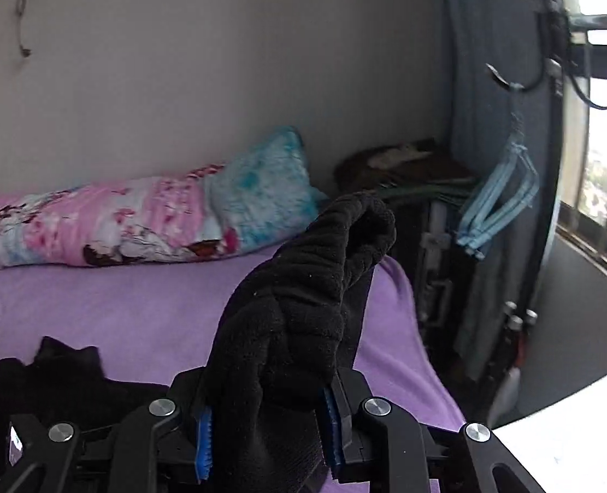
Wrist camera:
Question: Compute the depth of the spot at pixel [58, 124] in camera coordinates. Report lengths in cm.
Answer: Approx. 104.8 cm

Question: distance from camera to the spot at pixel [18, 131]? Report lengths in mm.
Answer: Approx. 1029 mm

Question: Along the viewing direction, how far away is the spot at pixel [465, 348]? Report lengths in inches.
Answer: Approx. 35.9 in

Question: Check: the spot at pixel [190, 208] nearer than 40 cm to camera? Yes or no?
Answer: No

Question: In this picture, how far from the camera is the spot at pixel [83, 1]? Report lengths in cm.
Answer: Approx. 85.5 cm

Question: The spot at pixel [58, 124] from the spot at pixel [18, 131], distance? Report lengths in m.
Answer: Approx. 0.252 m

